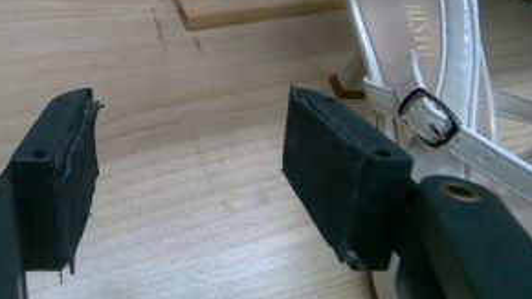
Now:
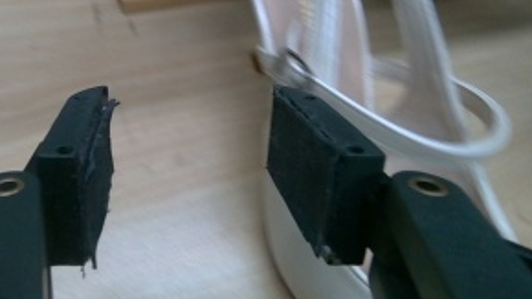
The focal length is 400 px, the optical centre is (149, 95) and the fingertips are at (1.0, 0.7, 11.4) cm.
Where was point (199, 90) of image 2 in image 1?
[276, 117]
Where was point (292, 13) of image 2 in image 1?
[405, 41]
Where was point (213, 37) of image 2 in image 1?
[286, 57]
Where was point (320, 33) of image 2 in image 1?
[449, 67]
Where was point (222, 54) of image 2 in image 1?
[299, 76]
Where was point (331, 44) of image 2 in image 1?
[466, 80]
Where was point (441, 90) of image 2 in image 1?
out of view
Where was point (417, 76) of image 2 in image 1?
out of view
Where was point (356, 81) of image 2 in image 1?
[485, 118]
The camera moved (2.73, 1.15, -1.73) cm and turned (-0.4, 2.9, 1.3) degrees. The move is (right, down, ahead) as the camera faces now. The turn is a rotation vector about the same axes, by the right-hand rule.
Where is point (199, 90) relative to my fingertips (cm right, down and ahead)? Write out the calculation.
Match in image 1: (276, 117)
Lens distortion: small
Corrected for the turn = (276, 117) rotated by (0.4, -2.9, -1.3) degrees = (254, 111)
Disparity in x = 254 − 199 = 55 px
Pixels from centre = 254 − 149 = 105 px
Depth = (focal length × move right − pixels from centre × move ahead) ÷ disparity = (400 × 2.73 − 105 × (-1.73)) ÷ 55 = (1092 − (-181.65)) ÷ 55 = 1273.65 ÷ 55 = 23.2 cm
Right of the camera = (x − centre x) × depth ÷ focal length = (199 − 149) × 23.2 ÷ 400 = 2.9 cm
Down from the camera = (y − centre y) × depth ÷ focal length = (90 − 95) × 23.2 ÷ 400 = -0.3 cm
Offset = (right, down, depth) − fingertips = (2.9, -0.3, 23.2) − (1.0, 0.7, 11.4) = (1.9, -1.0, 11.8) cm
Would closing now pinch that exact spot? no
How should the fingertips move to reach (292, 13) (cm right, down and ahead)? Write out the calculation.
Match in image 1: (405, 41)
Lens distortion: small
Corrected for the turn = (405, 41) rotated by (0.4, -2.9, -1.3) degrees = (376, 34)
Disparity in x = 376 − 292 = 84 px
Pixels from centre = 376 − 149 = 227 px
Depth = (focal length × move right − pixels from centre × move ahead) ÷ disparity = (400 × 2.73 − 227 × (-1.73)) ÷ 84 = (1092 − (-392.71)) ÷ 84 = 1484.71 ÷ 84 = 17.7 cm
Right of the camera = (x − centre x) × depth ÷ focal length = (292 − 149) × 17.7 ÷ 400 = 6.3 cm
Down from the camera = (y − centre y) × depth ÷ focal length = (13 − 95) × 17.7 ÷ 400 = -3.6 cm
Offset = (right, down, depth) − fingertips = (6.3, -3.6, 17.7) − (1.0, 0.7, 11.4) = (5.3, -4.3, 6.3) cm
Would closing now pinch that exact spot? no
